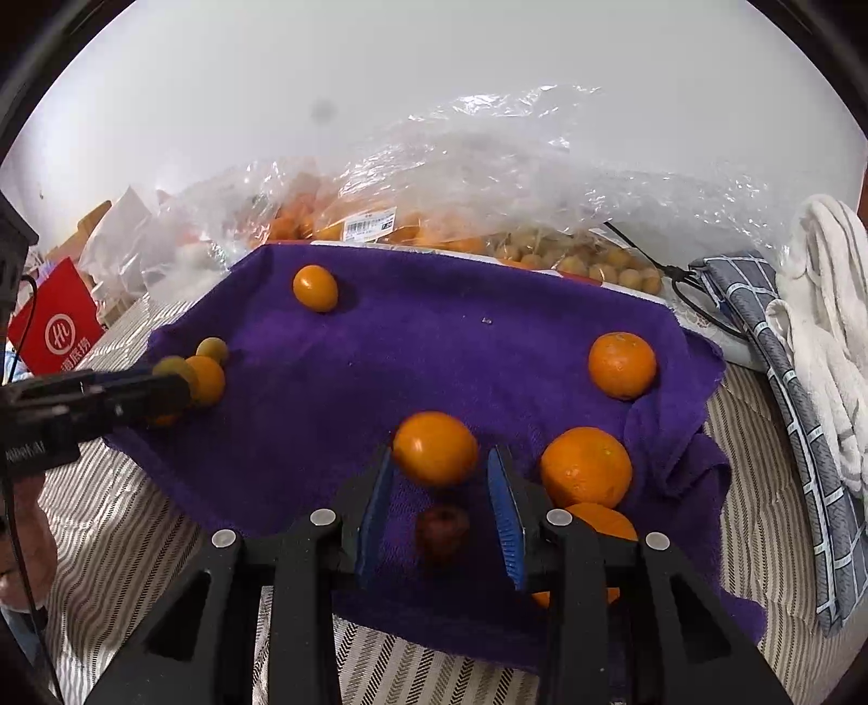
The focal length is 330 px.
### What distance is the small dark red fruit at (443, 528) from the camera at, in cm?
About 11 cm

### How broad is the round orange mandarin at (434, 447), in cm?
About 3 cm

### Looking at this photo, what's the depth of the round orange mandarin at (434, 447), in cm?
About 11 cm

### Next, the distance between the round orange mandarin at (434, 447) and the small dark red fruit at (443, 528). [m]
About 0.03 m

